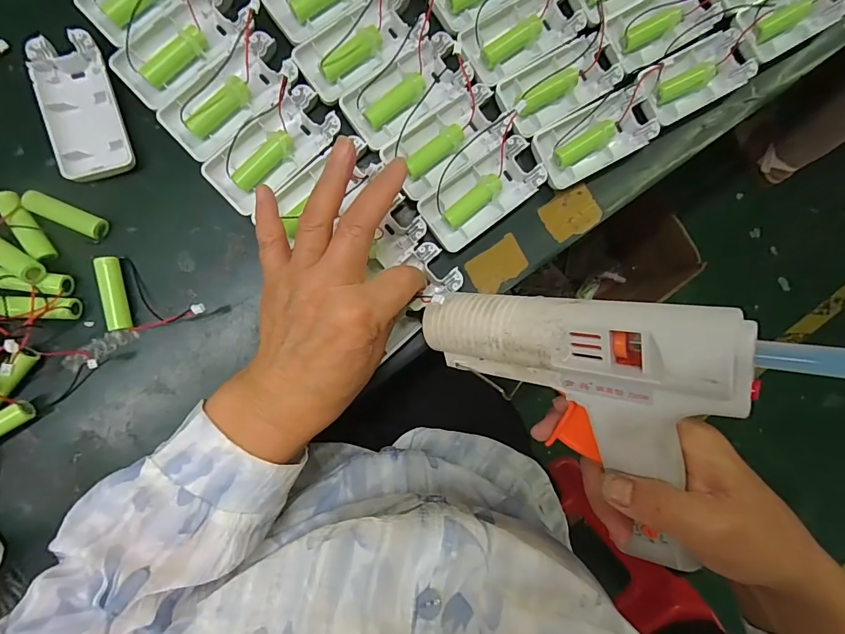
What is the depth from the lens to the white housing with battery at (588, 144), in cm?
32.0
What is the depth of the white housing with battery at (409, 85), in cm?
30.9
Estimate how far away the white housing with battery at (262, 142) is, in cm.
30.0
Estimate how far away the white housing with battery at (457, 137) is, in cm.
31.3
